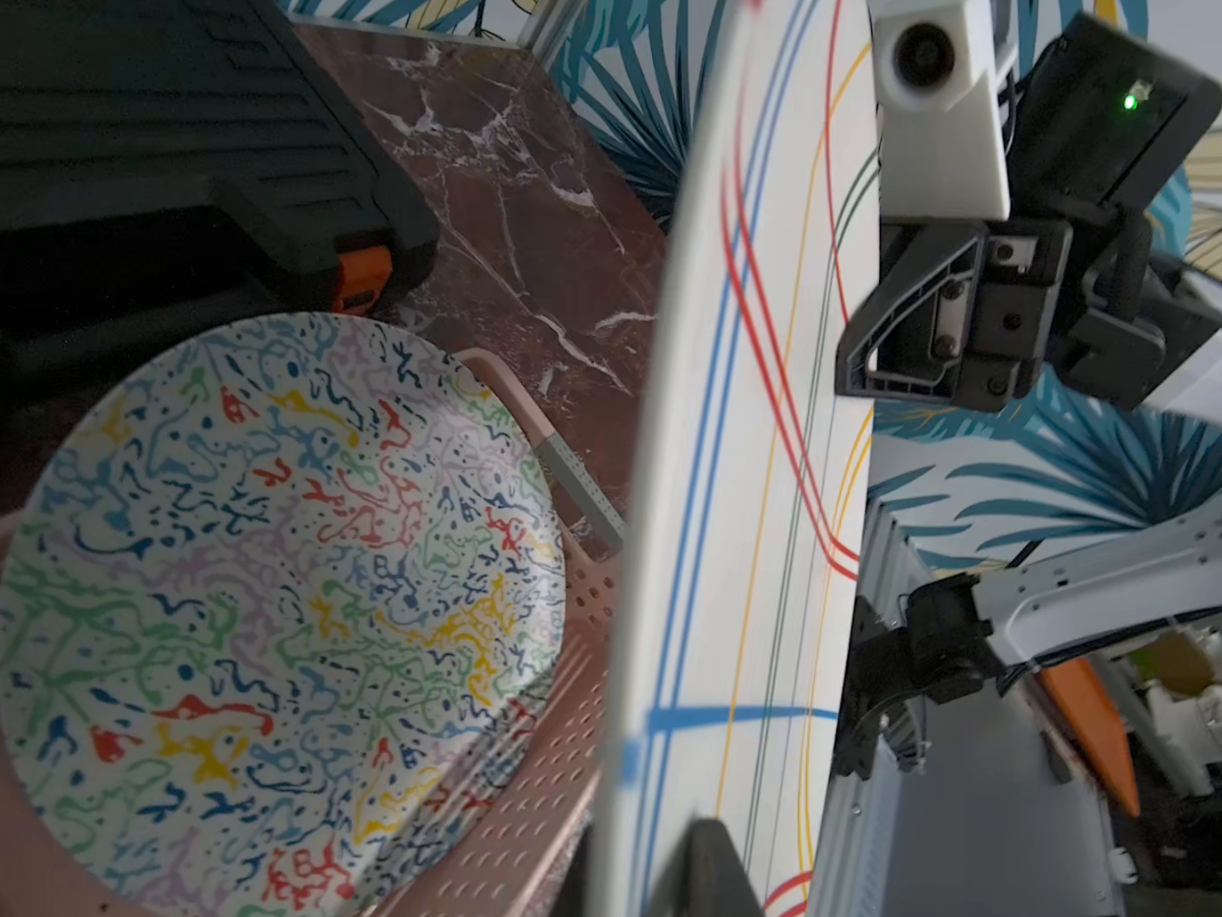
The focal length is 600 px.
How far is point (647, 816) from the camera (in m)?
0.067
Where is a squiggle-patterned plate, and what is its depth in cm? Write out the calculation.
Pixel: (280, 637)
Edge pixels: (75, 429), (481, 810)
Size in the image = √((481 − 75)² + (810 − 429)²) = 557 px
Physical size ≈ 24.2 cm
Depth = focal length × physical size ÷ size in the image = 600 × 24.2 ÷ 557 = 26.1 cm
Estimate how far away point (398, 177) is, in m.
0.386
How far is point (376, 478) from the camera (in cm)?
29.5
